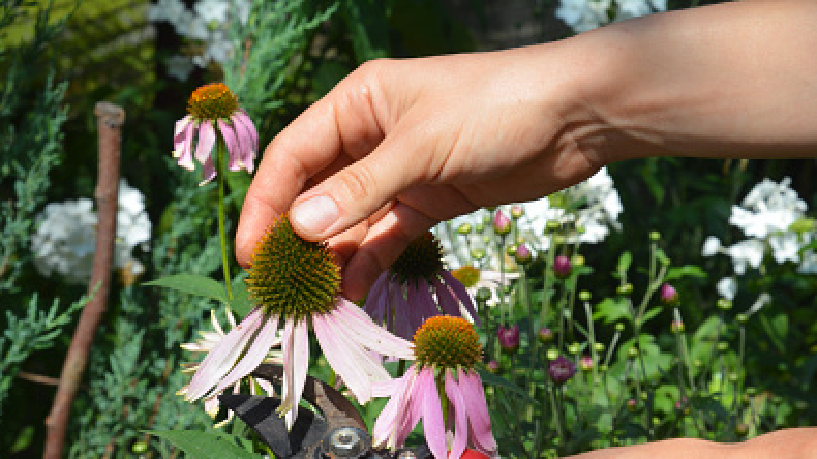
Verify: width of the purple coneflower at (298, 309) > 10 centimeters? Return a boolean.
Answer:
False
